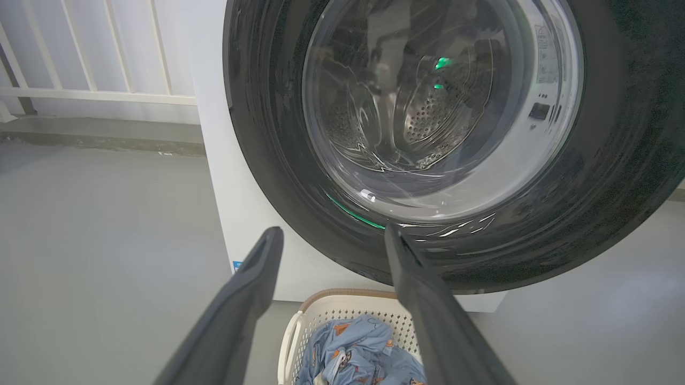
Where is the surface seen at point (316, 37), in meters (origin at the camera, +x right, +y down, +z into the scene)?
(-0.029, -0.174, 0.312)

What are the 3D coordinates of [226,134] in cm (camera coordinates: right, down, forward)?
(-16.0, -7.1, 37.3)

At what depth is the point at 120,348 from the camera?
451 millimetres

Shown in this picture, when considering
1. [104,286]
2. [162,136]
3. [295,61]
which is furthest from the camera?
[162,136]

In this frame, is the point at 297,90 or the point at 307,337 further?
the point at 307,337

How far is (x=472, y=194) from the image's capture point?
1.387 ft

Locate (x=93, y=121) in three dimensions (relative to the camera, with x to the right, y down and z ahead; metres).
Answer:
(-1.133, -0.296, 1.185)

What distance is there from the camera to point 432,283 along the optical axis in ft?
0.257

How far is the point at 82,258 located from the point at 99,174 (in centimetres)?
46.1

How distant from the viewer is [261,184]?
380 millimetres

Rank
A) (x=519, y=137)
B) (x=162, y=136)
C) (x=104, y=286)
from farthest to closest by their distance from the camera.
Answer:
(x=162, y=136) → (x=104, y=286) → (x=519, y=137)

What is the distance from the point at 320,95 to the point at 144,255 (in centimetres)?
60.4

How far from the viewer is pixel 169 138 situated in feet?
3.710

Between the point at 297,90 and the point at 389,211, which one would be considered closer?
the point at 297,90

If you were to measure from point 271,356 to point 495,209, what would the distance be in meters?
0.446

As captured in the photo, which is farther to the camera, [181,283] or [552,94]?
[181,283]

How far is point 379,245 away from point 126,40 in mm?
1205

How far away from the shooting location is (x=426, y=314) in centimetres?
7.4

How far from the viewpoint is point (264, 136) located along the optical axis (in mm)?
353

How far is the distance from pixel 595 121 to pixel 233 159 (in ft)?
1.510

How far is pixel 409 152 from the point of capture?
419 mm

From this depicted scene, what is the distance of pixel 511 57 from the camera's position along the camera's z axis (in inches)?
13.27

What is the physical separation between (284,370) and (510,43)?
1.663ft
